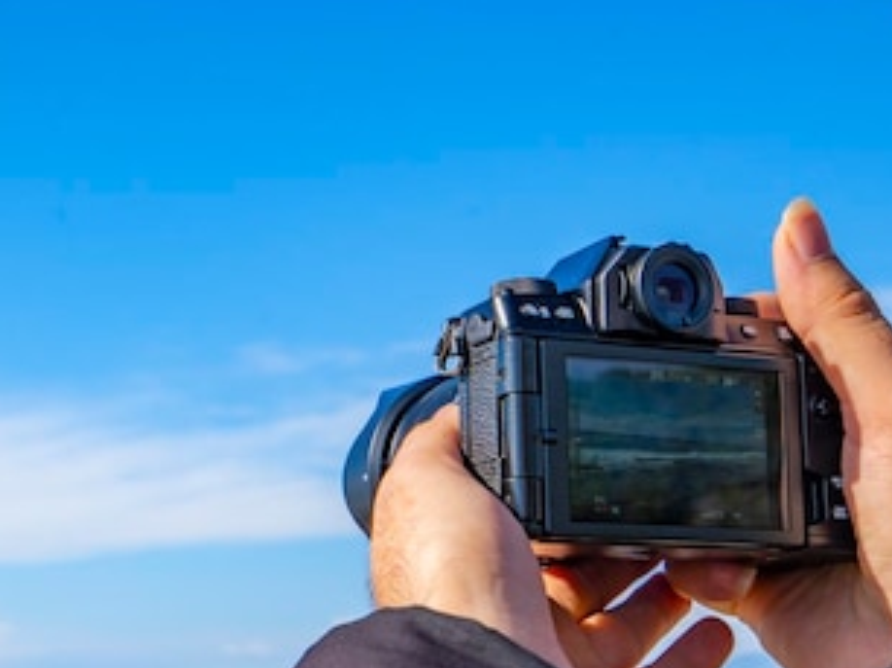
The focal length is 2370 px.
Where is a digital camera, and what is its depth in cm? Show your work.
Location: (631, 412)
Endpoints: (392, 389), (835, 453)
Apparent span = sqrt((835 - 392)^2 + (453 - 389)^2) = 448 px
True span ≈ 15.0 cm
Distance from the camera = focal length * true span / apparent span = 2370 * 15.0 / 448 = 79.4 cm
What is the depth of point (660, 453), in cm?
79.5
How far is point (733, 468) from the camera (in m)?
0.803
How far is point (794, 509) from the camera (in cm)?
78.3
